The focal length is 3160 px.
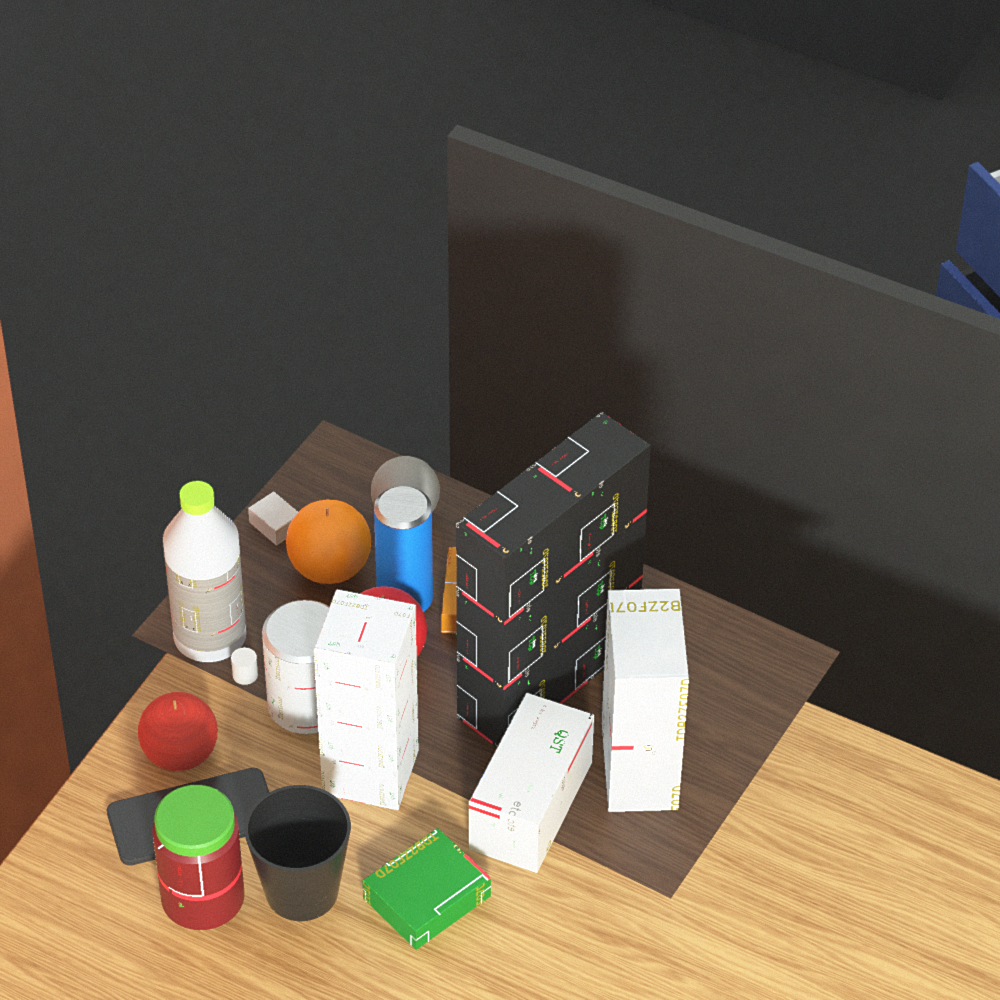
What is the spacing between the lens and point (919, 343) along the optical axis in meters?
3.023

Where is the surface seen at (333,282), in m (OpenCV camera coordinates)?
(-0.230, -0.301, 4.365)

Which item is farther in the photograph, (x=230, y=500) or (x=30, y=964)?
(x=230, y=500)

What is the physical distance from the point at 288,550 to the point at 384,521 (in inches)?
5.41

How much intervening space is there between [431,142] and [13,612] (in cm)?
138.0

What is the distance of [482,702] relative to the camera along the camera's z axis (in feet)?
9.344

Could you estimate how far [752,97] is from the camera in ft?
15.204

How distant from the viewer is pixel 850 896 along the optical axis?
277.0cm

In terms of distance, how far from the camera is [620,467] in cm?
274.6

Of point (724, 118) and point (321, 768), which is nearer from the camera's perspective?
point (321, 768)

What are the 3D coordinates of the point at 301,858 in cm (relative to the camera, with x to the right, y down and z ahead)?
(-17.5, 31.6, 278.4)

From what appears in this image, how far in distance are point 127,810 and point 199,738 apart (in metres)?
0.091

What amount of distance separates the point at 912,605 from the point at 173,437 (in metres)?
1.245

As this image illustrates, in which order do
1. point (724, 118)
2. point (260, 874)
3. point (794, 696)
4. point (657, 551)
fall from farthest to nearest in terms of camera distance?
point (724, 118), point (657, 551), point (794, 696), point (260, 874)

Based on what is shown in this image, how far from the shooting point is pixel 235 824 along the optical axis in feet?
8.819

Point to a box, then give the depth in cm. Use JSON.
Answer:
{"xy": [367, 698], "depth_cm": 272.0}

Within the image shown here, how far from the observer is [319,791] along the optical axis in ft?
8.948

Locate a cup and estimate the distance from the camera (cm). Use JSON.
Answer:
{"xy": [299, 849], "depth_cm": 277.7}

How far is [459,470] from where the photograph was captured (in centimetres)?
350.3
